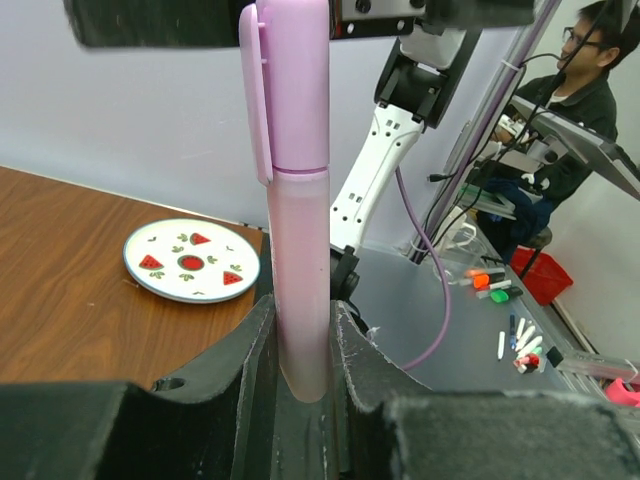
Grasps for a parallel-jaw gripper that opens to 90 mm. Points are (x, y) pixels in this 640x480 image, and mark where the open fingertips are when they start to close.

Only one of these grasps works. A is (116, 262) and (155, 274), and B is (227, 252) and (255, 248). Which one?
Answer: B

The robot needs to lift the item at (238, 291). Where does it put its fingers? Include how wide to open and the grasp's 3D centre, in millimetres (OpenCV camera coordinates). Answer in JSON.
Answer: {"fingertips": [[114, 271], [156, 265]], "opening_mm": 59, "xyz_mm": [-279, 37, 569]}

